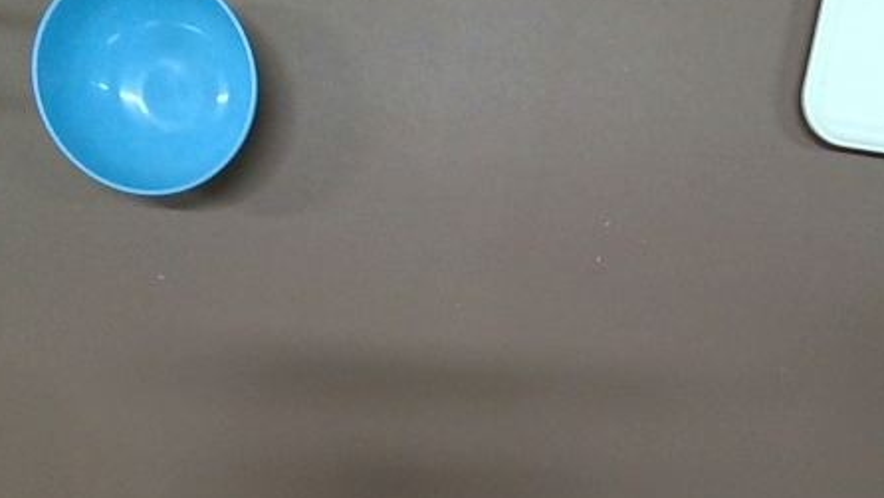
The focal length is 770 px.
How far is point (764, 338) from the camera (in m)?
0.54
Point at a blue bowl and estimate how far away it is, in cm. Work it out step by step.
Position in the image: (143, 66)
Opposite edges: (32, 78), (256, 78)
Apparent span = 256 - 32 = 224 px
True span ≈ 13.2 cm
Depth = focal length · true span / apparent span = 770 · 13.2 / 224 = 45.4 cm
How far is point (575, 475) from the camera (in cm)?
55.6
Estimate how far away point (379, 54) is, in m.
0.50
